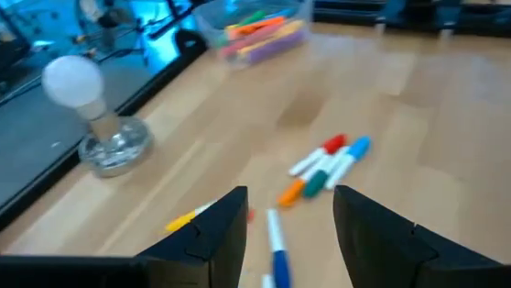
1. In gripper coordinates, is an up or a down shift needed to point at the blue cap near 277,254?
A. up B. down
B. down
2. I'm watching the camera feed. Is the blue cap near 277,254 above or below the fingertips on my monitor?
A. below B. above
A. below
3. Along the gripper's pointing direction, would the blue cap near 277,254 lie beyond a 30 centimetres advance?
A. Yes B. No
B. No
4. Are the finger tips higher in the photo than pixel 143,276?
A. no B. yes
B. yes
